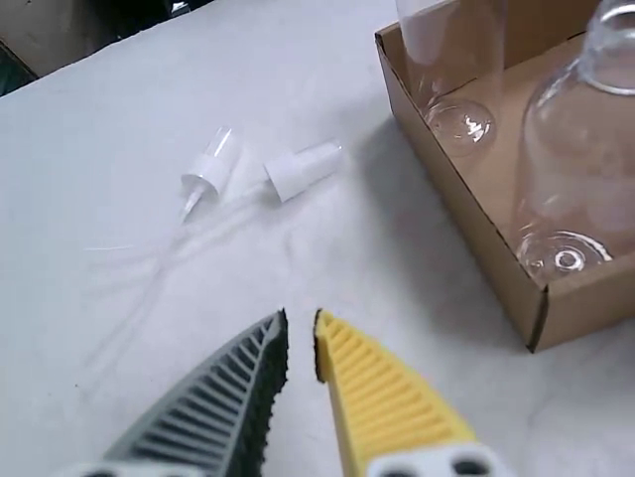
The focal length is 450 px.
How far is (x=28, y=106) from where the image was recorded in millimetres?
427

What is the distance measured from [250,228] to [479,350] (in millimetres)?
137

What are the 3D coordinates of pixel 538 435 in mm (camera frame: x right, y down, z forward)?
(78, 68, 160)

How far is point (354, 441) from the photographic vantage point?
89 millimetres

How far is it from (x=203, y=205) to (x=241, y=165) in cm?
3.5

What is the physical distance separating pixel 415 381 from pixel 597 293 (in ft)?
0.253

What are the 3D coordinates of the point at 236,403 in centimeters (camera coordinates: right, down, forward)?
(-1.7, 3.4, 9.5)

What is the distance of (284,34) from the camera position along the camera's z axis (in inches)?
14.13

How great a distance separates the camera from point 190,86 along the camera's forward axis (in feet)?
1.170

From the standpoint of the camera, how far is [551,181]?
0.426 ft

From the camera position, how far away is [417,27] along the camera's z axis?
0.653 ft

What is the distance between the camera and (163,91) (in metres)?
0.366

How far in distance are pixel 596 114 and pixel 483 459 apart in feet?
0.286

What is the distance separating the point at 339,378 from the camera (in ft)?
0.354

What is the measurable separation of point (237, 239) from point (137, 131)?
15.6 cm

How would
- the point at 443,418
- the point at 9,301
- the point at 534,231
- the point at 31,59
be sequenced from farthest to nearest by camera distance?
the point at 31,59 → the point at 9,301 → the point at 534,231 → the point at 443,418

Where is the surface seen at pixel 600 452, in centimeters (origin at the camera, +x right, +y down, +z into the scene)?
(9.6, 7.1, 15.2)

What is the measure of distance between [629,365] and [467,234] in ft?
0.250

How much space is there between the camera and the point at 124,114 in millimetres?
365

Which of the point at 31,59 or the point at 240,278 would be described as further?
the point at 31,59

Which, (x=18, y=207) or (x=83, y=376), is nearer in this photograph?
(x=83, y=376)

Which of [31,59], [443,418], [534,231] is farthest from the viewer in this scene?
[31,59]

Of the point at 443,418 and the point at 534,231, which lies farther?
the point at 534,231
